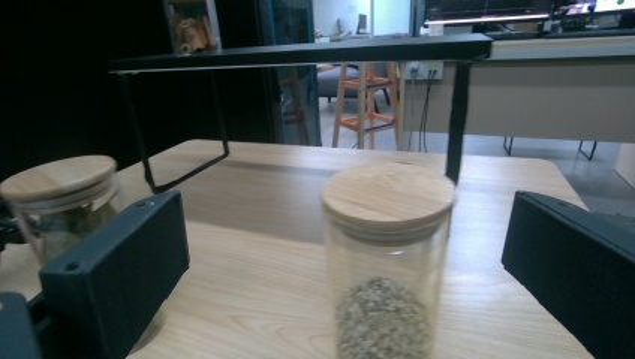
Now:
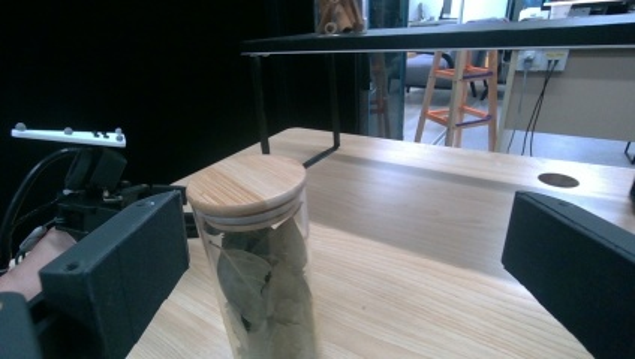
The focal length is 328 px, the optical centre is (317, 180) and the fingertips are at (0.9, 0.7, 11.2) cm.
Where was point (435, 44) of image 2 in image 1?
[291, 59]
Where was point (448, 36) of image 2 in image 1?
[296, 53]
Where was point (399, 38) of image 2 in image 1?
[251, 55]
